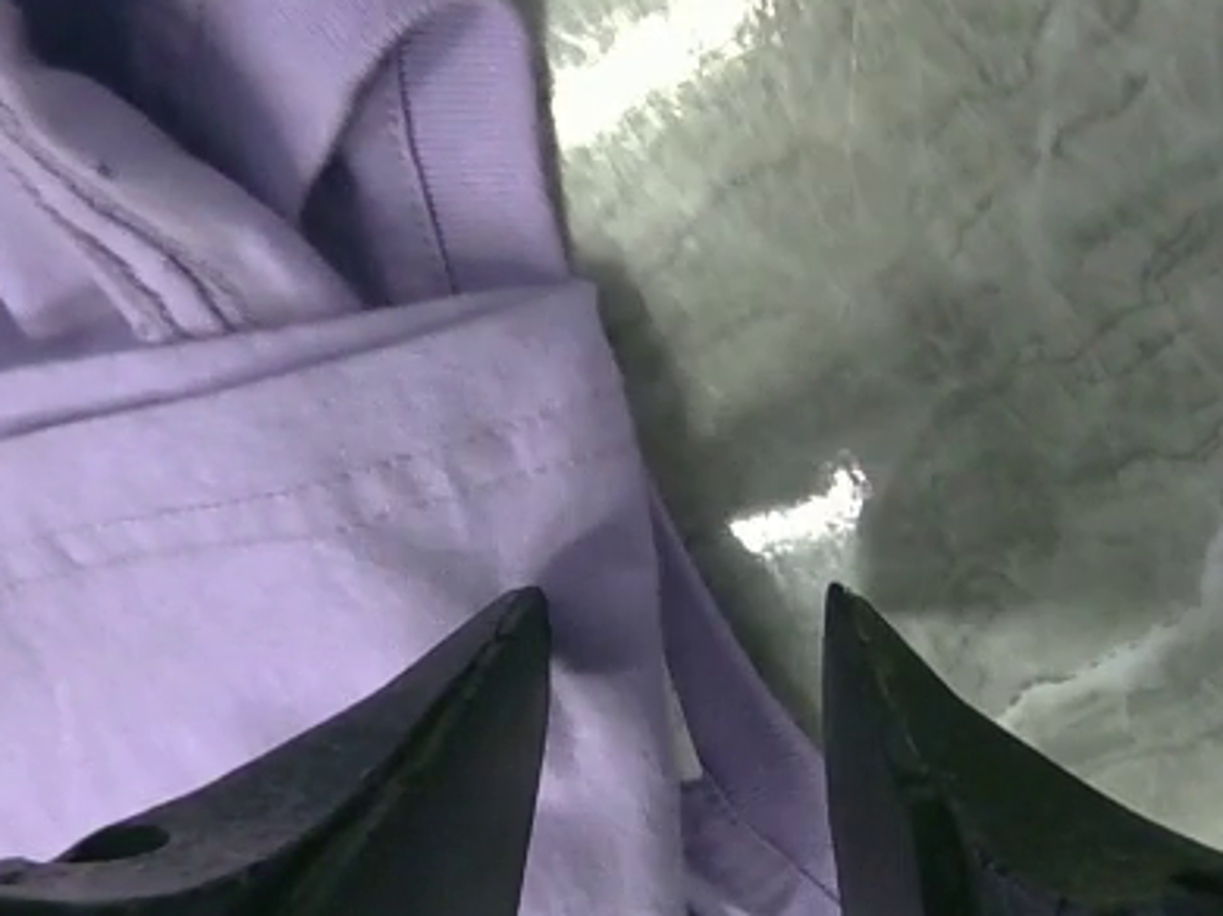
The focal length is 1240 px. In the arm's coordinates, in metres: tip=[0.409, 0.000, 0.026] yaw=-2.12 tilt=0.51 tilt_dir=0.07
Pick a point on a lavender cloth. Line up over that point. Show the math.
Lavender cloth: at (145, 428)
Spot straight below the gripper: (703, 586)
Gap right in the picture ≈ -0.062 m
Gap up in the picture ≈ 0.022 m
Picture right, in the arm's axes = (cos(yaw), sin(yaw)) = (cos(-2.12), sin(-2.12)) = (-0.522, -0.853)
Picture up, in the arm's axes = (-sin(yaw), cos(yaw)) = (0.853, -0.522)
Move = gap right × picture right + gap up × picture up = -0.062 × (-0.522, -0.853) + 0.022 × (0.853, -0.522) = (0.051, 0.041) m
Target = tip + move = (0.409, 0.000) + (0.051, 0.041) = (0.460, 0.041) m
Distance to move = √(0.051² + 0.041²) = 0.065 m
Lined up before moving (within 0.02 m)? 0.065 ≥ 0.02, so no
